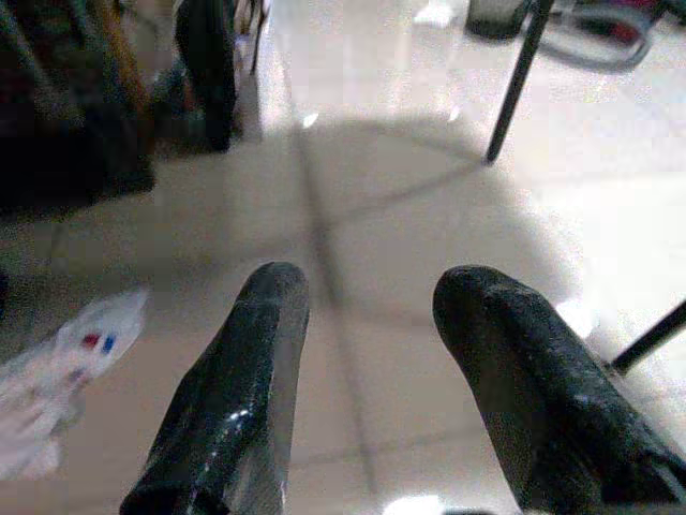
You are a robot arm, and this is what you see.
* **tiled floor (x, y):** [364, 216]
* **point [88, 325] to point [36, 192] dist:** 0.400 metres
